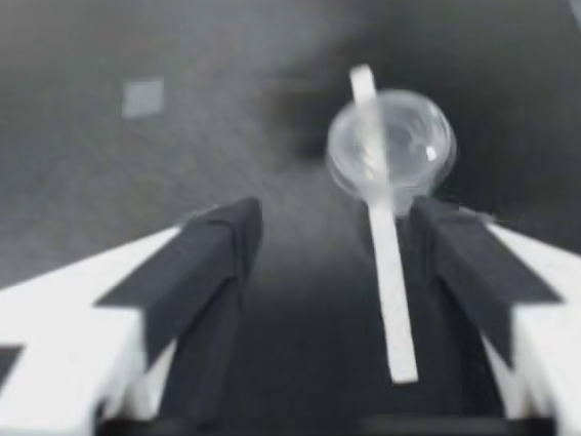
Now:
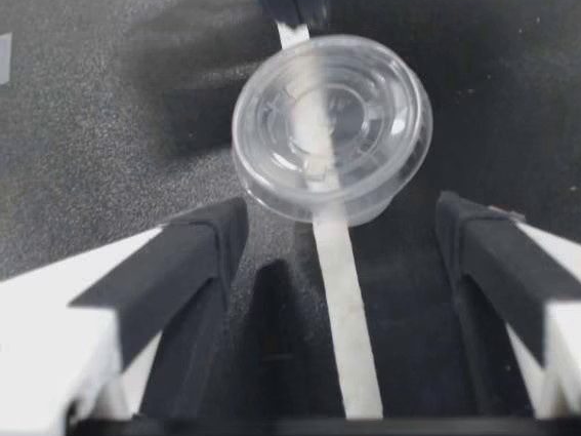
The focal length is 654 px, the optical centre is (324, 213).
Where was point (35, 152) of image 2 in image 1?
[181, 158]
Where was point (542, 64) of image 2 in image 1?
[533, 117]
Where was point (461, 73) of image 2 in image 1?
[479, 120]
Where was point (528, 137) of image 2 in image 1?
[521, 163]
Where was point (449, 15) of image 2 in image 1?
[472, 82]
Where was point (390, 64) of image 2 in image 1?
[431, 109]
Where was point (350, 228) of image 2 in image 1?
[399, 214]
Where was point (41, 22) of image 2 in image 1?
[185, 72]
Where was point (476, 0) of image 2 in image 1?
[492, 73]
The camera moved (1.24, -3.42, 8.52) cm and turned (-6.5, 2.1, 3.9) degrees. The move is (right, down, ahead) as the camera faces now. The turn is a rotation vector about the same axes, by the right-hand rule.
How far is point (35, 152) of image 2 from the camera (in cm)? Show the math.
Same point in image 1: (181, 158)
Lens distortion: small
Without the rotation = (181, 158) rotated by (6.5, -2.1, -3.9) degrees = (147, 92)
Parallax in x = 147 - 35 = 112 px
Pixels from centre = 147 - 324 = -177 px
Depth = (focal length · move right - pixels from centre · move ahead) / parallax = (654 · 1.24 - (-177) · 8.52) / 112 = (810.96 - (-1508.04)) / 112 = 2319 / 112 = 20.7 cm
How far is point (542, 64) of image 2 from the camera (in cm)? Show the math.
Same point in image 1: (533, 117)
Lens distortion: small
Without the rotation = (533, 117) rotated by (6.5, -2.1, -3.9) degrees = (502, 28)
Parallax in x = 502 - 542 = -40 px
Pixels from centre = 502 - 324 = 178 px
Depth = (focal length · move right - pixels from centre · move ahead) / parallax = (654 · 1.24 - 178 · 8.52) / (-40) = (810.96 - 1516.56) / (-40) = -705.6 / (-40) = 17.6 cm
